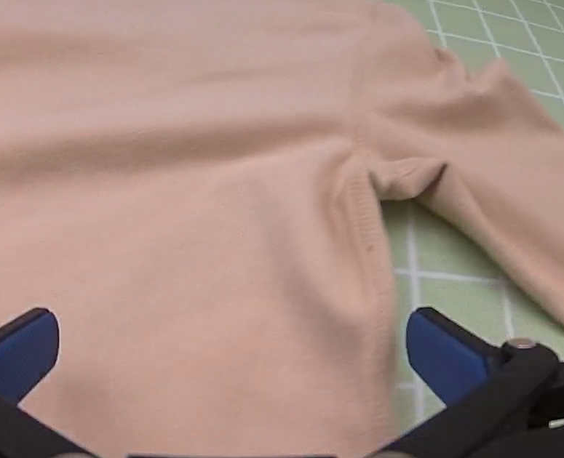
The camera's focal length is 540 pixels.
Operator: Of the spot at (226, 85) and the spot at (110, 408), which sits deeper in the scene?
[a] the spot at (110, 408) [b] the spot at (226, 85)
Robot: b
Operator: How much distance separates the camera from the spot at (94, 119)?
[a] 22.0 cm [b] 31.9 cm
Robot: a
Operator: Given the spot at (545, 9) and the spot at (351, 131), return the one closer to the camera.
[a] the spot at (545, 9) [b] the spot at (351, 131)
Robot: b
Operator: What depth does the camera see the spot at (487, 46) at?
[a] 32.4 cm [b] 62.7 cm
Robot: a
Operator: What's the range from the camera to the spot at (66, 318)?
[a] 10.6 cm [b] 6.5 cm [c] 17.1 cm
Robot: c
